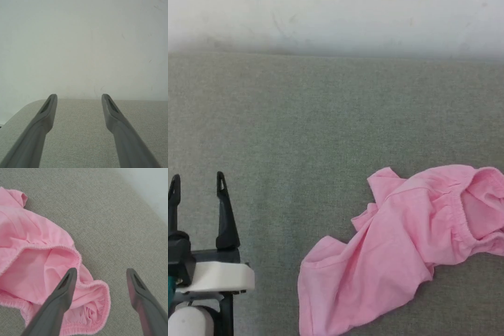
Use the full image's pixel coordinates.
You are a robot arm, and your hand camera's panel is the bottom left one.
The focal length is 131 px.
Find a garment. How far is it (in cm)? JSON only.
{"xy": [0, 247], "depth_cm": 16.1}
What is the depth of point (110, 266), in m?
0.234
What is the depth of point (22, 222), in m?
0.173
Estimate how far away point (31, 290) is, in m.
0.169
